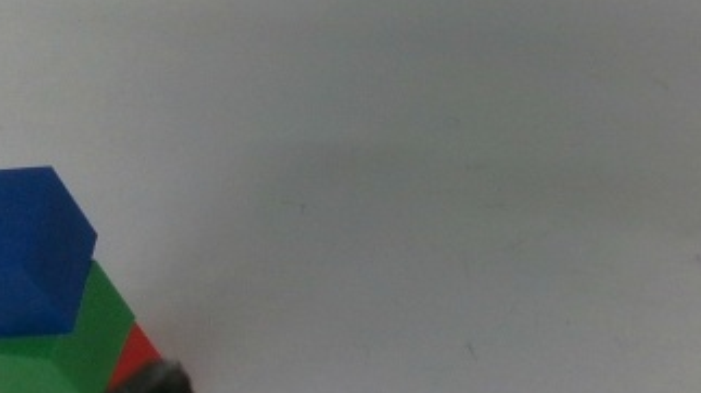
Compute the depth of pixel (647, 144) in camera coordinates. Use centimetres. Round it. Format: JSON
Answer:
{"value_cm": 55}
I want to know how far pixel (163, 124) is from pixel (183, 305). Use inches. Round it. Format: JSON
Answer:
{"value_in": 5}
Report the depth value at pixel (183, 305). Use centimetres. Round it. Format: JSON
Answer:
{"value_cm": 54}
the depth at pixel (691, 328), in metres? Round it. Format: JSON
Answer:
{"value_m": 0.48}
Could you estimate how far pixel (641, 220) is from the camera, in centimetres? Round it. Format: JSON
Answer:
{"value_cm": 52}
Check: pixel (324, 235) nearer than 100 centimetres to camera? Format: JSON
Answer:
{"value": true}
